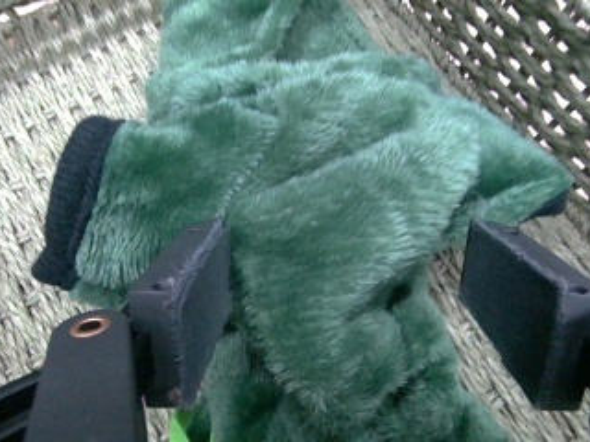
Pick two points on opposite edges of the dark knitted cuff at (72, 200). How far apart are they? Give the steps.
Actual span ≈ 4.7 cm
Endpoints: (49, 282), (98, 116)
Span in the image = √((98 - 49)² + (282 - 116)²) = 173 px
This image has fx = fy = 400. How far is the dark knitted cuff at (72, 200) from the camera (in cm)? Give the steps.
Distance from the camera = focal length × actual span / span in the image = 400 × 4.7 / 173 = 10.9 cm
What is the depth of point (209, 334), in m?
0.082
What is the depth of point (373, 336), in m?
0.101
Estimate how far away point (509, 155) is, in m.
0.100
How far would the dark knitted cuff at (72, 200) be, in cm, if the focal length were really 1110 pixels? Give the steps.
Distance from the camera = focal length × actual span / span in the image = 1110 × 4.7 / 173 = 30.2 cm
